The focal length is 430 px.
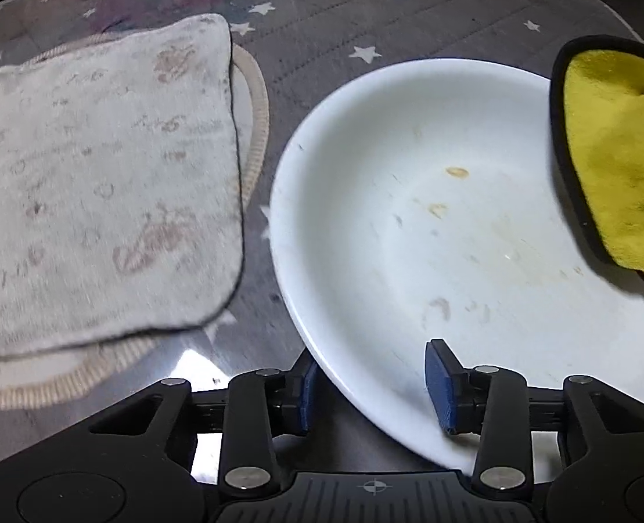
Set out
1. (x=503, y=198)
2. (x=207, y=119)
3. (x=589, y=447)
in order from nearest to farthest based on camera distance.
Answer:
(x=589, y=447)
(x=503, y=198)
(x=207, y=119)

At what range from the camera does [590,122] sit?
193 mm

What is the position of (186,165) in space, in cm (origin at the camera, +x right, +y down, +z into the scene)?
(-7.8, -5.3, 23.5)

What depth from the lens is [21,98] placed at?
0.912ft

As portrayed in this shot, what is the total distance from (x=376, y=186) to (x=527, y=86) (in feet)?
0.372

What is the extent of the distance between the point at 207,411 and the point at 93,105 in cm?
26.5

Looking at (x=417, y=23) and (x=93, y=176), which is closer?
(x=93, y=176)

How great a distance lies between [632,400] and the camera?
2.89 inches

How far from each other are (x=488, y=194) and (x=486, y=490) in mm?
190

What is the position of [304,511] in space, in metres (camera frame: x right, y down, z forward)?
(-0.004, 0.037, 0.057)

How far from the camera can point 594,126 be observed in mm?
192

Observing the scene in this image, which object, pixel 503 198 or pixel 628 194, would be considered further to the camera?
pixel 503 198

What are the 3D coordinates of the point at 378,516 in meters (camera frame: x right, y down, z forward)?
(0.007, 0.037, 0.055)

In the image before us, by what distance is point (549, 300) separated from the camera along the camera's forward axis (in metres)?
0.187

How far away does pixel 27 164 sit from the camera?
0.239m

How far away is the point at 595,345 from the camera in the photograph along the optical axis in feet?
0.570

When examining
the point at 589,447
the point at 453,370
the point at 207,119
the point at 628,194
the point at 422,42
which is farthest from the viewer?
the point at 422,42

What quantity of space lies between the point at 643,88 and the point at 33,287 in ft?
1.164

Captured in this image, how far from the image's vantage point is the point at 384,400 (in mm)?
129

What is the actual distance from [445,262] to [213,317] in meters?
0.108

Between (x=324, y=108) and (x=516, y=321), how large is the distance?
0.442 ft

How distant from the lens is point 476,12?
351 millimetres

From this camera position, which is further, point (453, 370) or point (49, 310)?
point (49, 310)
